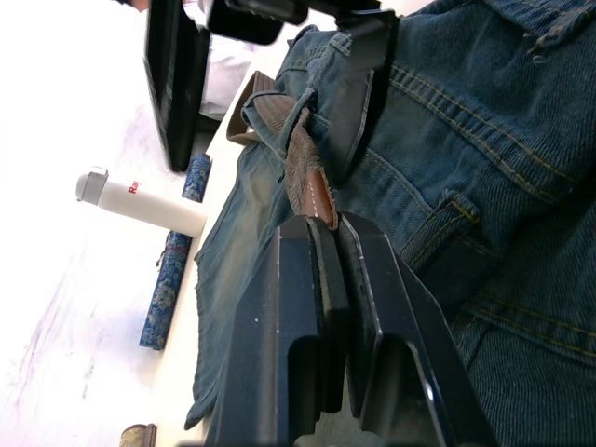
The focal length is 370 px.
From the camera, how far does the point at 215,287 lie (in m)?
0.453

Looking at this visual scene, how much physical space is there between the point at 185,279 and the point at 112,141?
0.485 meters

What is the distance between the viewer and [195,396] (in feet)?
1.235

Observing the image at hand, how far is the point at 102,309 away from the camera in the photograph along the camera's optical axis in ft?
2.171

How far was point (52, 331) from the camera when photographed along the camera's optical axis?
60.2 centimetres

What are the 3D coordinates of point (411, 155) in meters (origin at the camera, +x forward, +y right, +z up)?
(0.173, 0.055, 0.032)

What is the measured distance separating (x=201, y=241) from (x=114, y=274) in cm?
22.1

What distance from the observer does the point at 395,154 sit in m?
0.179

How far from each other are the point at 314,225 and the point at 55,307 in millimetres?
702

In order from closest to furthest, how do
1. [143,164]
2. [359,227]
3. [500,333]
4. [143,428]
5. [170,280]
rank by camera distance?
[359,227], [500,333], [143,428], [170,280], [143,164]

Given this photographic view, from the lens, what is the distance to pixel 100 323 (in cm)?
64.4

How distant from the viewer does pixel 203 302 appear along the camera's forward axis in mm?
476

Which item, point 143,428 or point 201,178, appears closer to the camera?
point 143,428

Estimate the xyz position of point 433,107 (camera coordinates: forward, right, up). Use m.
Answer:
(0.165, 0.063, 0.052)

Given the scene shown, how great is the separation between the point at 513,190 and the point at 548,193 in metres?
0.010

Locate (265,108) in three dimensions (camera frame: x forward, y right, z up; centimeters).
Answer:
(37.5, -3.0, 11.6)

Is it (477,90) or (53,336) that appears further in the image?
(53,336)

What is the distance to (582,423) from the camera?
95mm

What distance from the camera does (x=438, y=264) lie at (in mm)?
134

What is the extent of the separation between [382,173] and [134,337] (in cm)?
62.4

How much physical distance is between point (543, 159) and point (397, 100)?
0.085m

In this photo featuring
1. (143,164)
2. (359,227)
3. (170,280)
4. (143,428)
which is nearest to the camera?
(359,227)

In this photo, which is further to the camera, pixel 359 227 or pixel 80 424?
pixel 80 424
